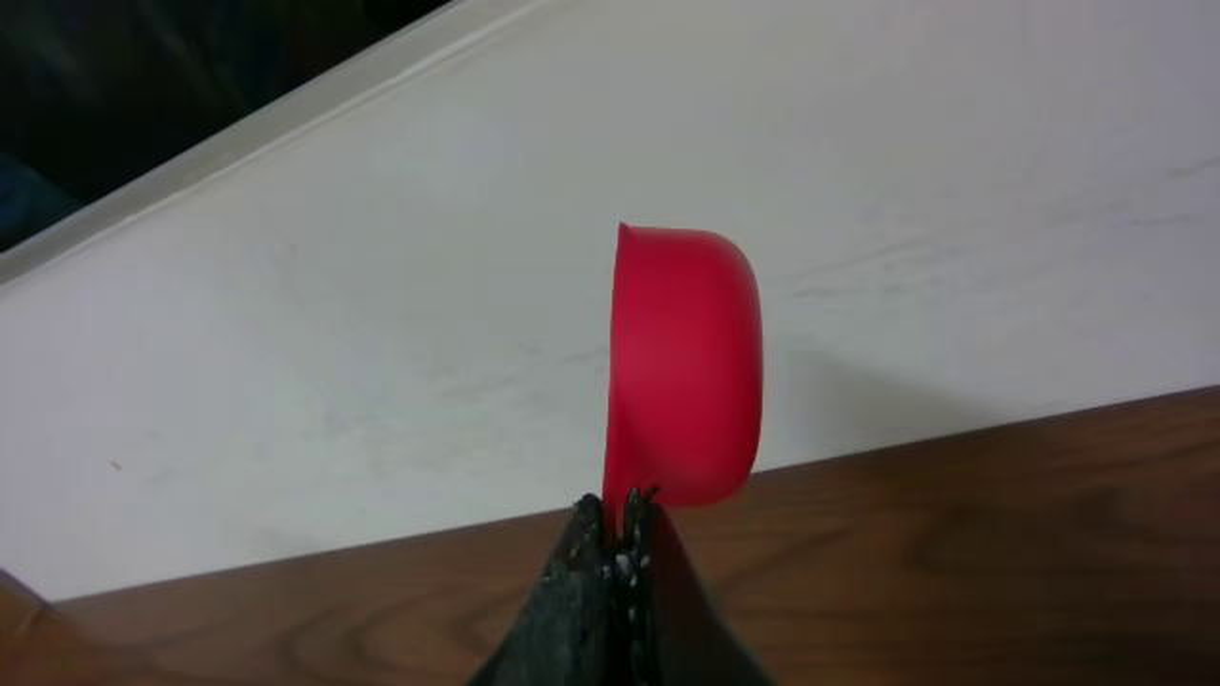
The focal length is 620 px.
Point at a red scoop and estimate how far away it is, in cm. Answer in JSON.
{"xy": [683, 322], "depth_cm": 9.8}
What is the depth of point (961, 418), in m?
0.431
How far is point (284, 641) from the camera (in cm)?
55.7
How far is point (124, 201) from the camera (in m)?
0.474
